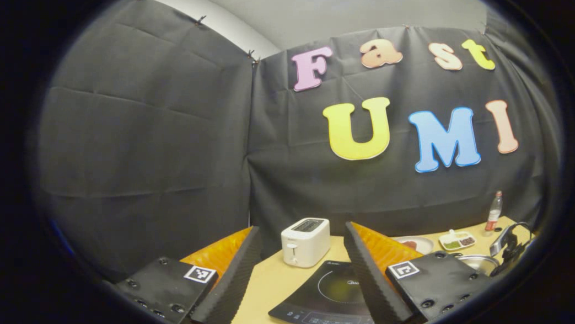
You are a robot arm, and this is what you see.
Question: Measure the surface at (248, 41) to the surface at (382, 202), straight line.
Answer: 250.9 cm.

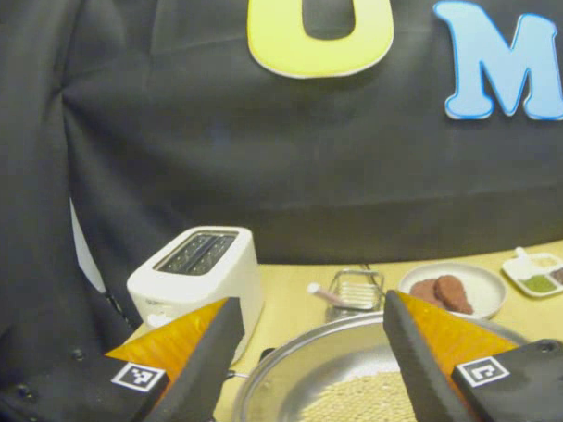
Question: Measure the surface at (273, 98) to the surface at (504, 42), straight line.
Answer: 57.3 cm.

